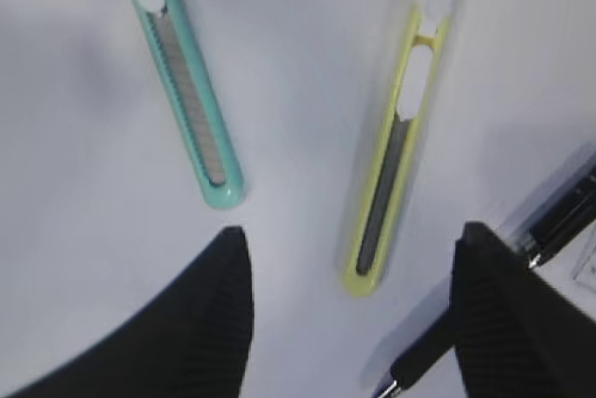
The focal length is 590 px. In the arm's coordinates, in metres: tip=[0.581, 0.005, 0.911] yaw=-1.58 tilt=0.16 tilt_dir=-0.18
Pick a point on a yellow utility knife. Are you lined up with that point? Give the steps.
Yellow utility knife: pixel (395, 136)
Going straight down, the gripper lands at: (336, 105)
Gap right in the image ≈ 0.023 m
Gap up in the image ≈ -0.011 m
Image right, in the arm's axes = (cos(yaw), sin(yaw)) = (cos(-1.58), sin(-1.58)) = (-0.009, -1.000)
Image up, in the arm's axes = (-sin(yaw), cos(yaw)) = (1.000, -0.009)
Move = gap right · image right + gap up · image up = 0.023 · (-0.009, -1.000) + (-0.011) · (1.000, -0.009) = (-0.011, -0.023) m
Goal = tip + move = (0.581, 0.005) + (-0.011, -0.023) = (0.570, -0.018) m
Distance to move = √((-0.011)² + (-0.023)²) = 0.025 m
Lined up (within 0.02 m)? 0.025 ≥ 0.02, so no
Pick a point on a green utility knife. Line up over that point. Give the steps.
Green utility knife: pixel (167, 35)
Going straight down, the gripper lands at: (336, 105)
Gap right in the image ≈ -0.062 m
Gap up in the image ≈ 0.028 m
Image right, in the arm's axes = (cos(yaw), sin(yaw)) = (cos(-1.58), sin(-1.58)) = (-0.009, -1.000)
Image up, in the arm's axes = (-sin(yaw), cos(yaw)) = (1.000, -0.009)
Move = gap right · image right + gap up · image up = -0.062 · (-0.009, -1.000) + 0.028 · (1.000, -0.009) = (0.029, 0.062) m
Goal = tip + move = (0.581, 0.005) + (0.029, 0.062) = (0.610, 0.067) m
Distance to move = √(0.029² + 0.062²) = 0.068 m
Lined up already (within 0.02 m)? 0.068 ≥ 0.02, so no
